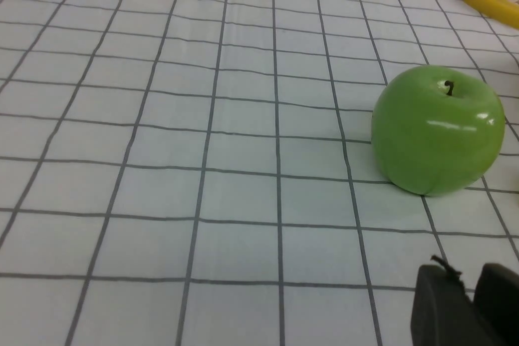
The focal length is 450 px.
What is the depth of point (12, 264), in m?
0.221
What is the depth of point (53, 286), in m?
0.216
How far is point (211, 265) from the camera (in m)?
0.236
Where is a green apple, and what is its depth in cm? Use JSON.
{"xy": [437, 115], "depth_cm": 25.0}
